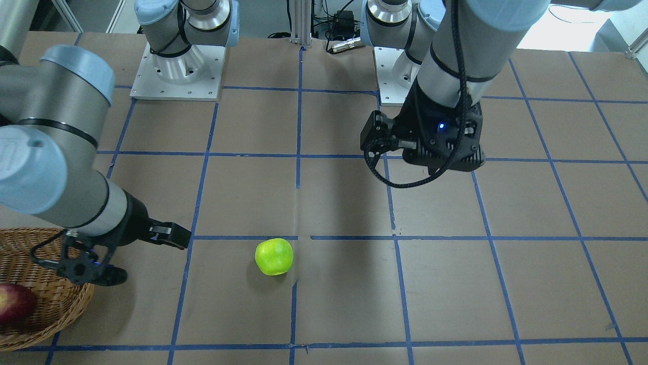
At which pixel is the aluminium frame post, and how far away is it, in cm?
(300, 10), 109.2 cm
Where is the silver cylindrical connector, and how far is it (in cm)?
(350, 43), 117.3 cm
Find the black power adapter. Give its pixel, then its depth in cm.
(344, 25), 221.5 cm
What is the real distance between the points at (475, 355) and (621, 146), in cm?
78.7
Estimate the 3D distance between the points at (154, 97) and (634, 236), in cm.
136.0
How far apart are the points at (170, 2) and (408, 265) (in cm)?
87.6
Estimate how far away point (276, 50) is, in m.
1.173
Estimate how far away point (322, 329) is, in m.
0.750
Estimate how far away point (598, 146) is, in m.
1.037
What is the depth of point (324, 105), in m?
1.070
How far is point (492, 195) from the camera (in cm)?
93.7
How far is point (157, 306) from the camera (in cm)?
76.2
